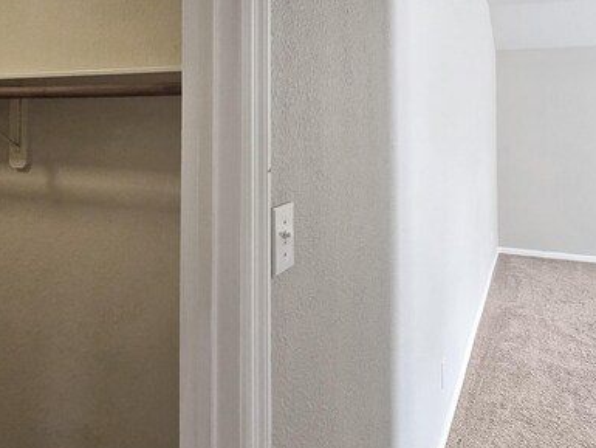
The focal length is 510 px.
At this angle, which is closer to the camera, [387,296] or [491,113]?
[387,296]

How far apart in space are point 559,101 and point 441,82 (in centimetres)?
425

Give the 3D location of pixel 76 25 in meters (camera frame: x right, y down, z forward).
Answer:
(-0.66, -0.59, 1.62)

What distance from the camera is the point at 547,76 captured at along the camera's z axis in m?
5.61

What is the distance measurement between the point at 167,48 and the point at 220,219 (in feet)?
3.21

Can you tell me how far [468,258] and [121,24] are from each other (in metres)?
2.37

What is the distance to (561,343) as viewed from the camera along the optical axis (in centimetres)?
327

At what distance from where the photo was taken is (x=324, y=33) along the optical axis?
3.18ft

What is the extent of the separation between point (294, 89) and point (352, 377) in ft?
2.11

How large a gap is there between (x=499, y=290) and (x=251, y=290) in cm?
440

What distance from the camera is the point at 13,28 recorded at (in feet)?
5.65

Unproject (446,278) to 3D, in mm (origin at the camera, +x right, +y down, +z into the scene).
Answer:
(689, 251, 2326)

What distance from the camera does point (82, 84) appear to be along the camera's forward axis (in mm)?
1406

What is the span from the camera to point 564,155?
5614mm

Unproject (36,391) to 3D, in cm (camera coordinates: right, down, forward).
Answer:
(-85, 55, 175)

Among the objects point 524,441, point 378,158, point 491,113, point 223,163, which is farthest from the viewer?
point 491,113

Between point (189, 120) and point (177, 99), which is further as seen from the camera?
point (177, 99)

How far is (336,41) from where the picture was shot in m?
1.03

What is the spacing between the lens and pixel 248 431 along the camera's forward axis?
68 cm

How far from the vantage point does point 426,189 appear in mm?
1829

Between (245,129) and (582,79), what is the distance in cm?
590

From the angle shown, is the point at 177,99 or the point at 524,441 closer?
the point at 177,99

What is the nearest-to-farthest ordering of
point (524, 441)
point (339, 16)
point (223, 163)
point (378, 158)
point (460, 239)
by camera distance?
point (223, 163) < point (339, 16) < point (378, 158) < point (524, 441) < point (460, 239)
